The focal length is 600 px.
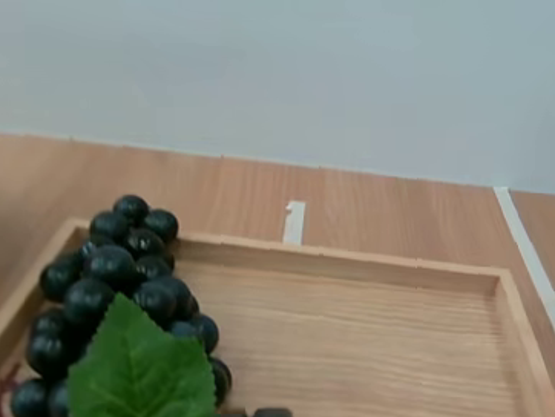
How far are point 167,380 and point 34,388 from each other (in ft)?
0.180

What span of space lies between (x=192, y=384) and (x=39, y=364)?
0.062 meters

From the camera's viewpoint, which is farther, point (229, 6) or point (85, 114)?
point (85, 114)

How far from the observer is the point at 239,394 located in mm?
267

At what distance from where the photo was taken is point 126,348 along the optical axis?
22.0 centimetres

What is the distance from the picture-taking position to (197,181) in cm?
45.7

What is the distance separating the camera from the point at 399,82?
45.1 cm

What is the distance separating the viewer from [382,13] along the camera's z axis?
428 mm

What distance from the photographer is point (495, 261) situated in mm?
392

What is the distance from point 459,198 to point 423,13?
0.460 feet

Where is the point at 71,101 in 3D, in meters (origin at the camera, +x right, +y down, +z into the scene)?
(-0.159, -0.081, 0.486)

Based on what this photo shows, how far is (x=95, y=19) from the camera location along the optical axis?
451 millimetres

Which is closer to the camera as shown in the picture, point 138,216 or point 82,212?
point 138,216

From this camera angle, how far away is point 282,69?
1.495ft

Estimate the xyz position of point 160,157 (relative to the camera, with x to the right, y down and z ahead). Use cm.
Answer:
(-9.2, -4.0, 48.7)

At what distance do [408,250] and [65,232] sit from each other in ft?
0.703

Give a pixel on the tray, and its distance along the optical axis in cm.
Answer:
[365,344], 30.2 cm

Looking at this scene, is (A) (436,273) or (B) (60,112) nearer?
(A) (436,273)
